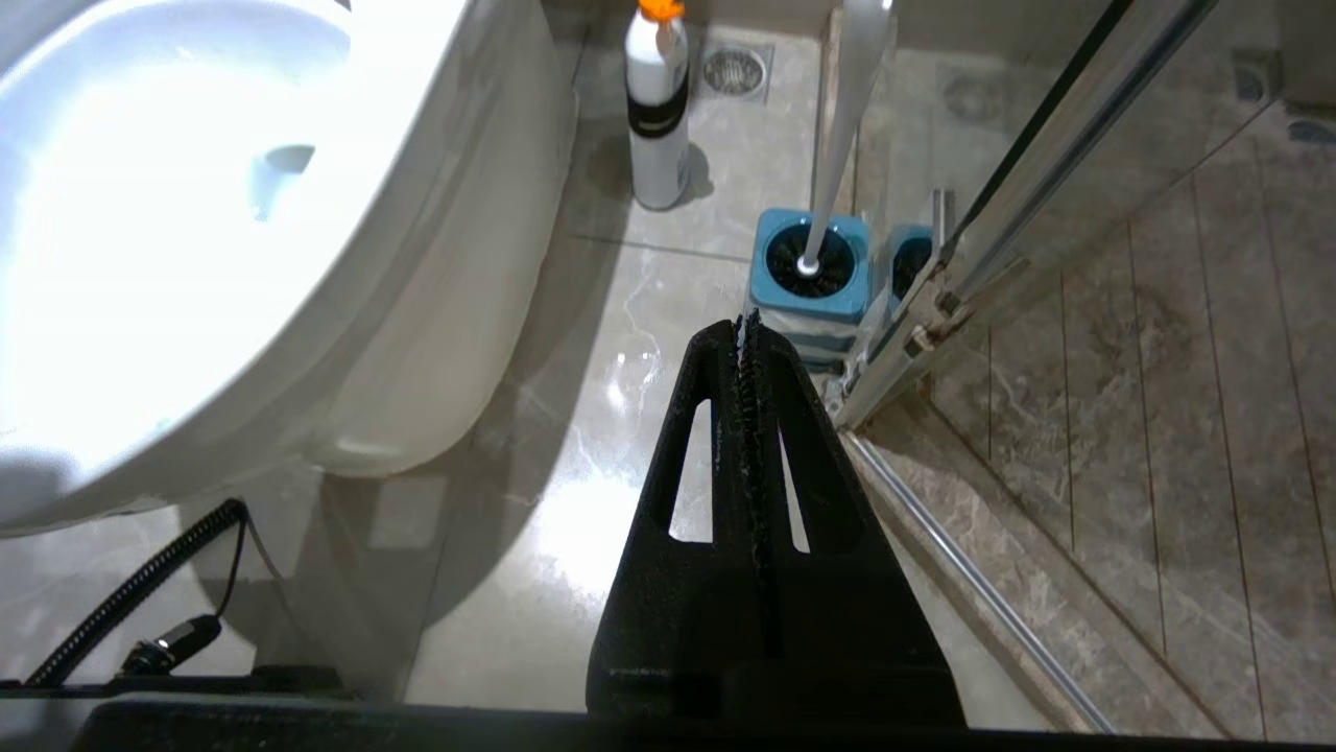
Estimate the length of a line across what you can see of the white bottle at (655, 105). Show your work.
Physical span ≈ 6.2 cm
Edges: (626, 106), (687, 104)
Span in pixels = √((687 − 626)² + (106 − 104)²) = 61 px
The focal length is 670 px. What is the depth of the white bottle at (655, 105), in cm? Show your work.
Depth = focal length × physical span / span in pixels = 670 × 6.2 / 61 = 68.1 cm
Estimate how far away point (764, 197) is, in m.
0.820
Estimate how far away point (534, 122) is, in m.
0.712
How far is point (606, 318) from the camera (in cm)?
76.4
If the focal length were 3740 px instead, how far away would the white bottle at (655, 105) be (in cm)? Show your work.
Depth = focal length × physical span / span in pixels = 3740 × 6.2 / 61 = 380.1 cm
